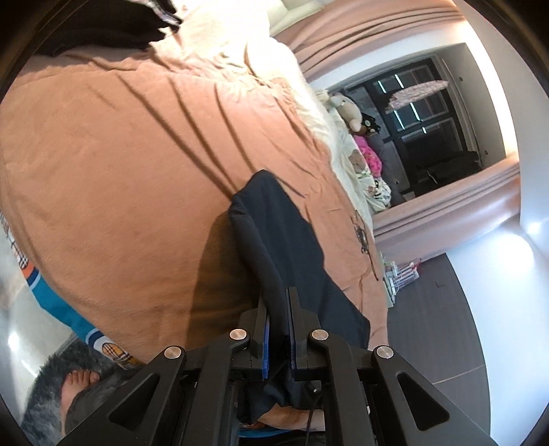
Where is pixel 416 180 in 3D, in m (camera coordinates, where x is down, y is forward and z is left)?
(-0.718, 2.165, -1.776)

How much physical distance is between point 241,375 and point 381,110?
264.3 cm

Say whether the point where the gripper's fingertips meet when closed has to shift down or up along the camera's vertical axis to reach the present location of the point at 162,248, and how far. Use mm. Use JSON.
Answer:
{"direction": "up", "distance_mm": 25}

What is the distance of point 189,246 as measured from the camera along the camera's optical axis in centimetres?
19.3

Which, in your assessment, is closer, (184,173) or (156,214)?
(156,214)

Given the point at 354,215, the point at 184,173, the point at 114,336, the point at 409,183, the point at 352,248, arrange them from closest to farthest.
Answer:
the point at 114,336
the point at 184,173
the point at 352,248
the point at 354,215
the point at 409,183

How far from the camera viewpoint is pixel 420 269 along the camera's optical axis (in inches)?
68.12

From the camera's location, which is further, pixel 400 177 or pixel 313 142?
pixel 400 177

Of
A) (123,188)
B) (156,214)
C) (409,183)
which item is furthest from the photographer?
(409,183)

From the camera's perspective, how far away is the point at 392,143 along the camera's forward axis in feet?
6.737

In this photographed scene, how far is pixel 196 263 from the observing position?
192 mm

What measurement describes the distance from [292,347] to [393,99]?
206.6 cm

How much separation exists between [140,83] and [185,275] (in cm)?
27.0

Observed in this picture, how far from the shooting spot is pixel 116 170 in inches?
5.56

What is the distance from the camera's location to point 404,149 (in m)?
2.039

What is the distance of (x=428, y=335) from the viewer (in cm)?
121.6

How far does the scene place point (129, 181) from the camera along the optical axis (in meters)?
0.153

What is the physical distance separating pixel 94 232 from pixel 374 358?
0.184 m

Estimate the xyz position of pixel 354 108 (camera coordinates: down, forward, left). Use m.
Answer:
(-1.020, 1.351, -0.616)

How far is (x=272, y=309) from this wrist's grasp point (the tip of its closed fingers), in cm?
3.2

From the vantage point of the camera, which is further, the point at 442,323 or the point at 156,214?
the point at 442,323

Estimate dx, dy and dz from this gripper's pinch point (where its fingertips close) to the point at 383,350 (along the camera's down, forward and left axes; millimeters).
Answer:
(7, -68, -40)

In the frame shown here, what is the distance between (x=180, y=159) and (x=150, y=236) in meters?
0.110

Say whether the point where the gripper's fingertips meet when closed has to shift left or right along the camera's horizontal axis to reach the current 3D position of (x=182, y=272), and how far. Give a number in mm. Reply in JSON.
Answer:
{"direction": "left", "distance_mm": 83}

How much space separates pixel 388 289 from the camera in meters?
1.608

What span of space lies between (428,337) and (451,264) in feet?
2.598

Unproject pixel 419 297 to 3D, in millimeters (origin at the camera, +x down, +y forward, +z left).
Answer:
(539, 1534, -1293)
